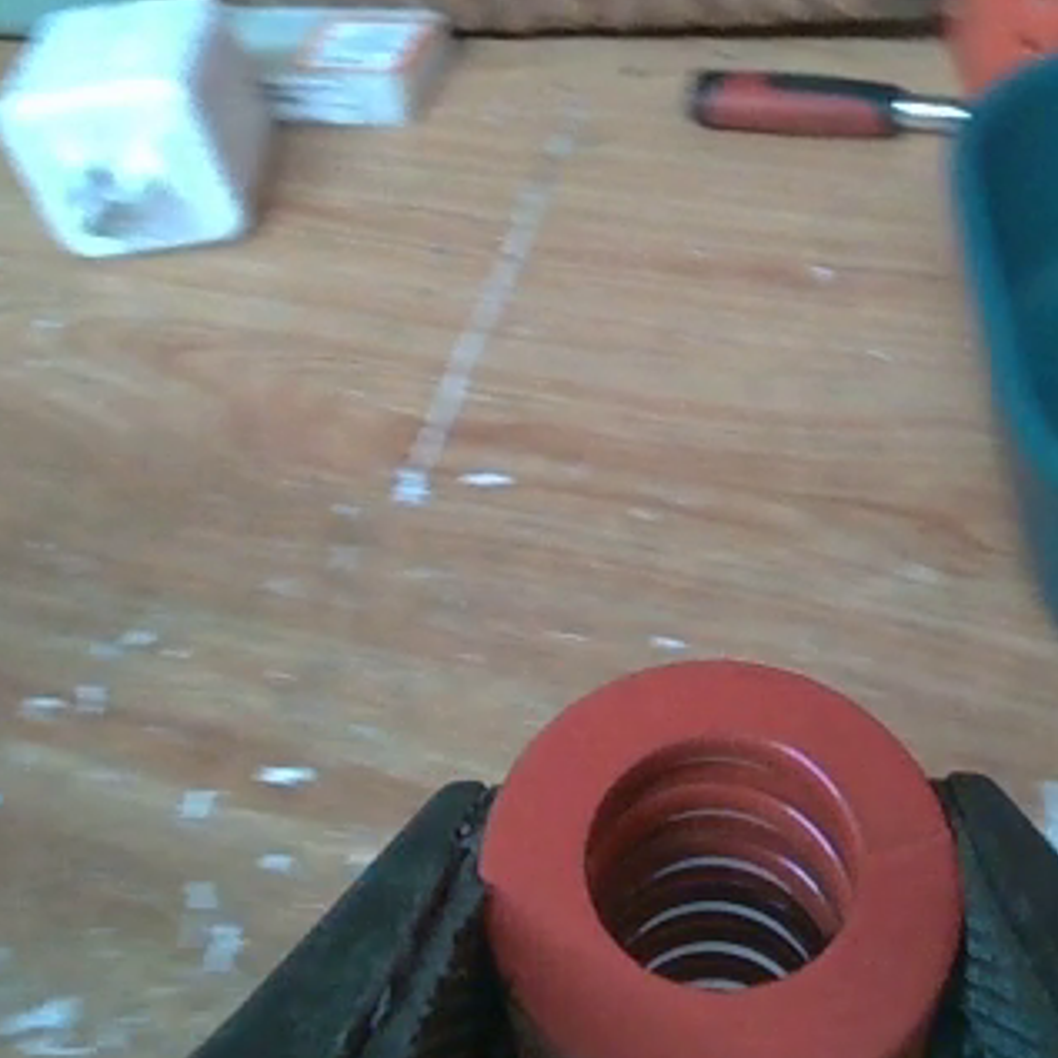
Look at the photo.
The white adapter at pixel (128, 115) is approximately 0.08 metres in width.
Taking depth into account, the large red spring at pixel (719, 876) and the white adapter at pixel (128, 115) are 0.33 metres apart.
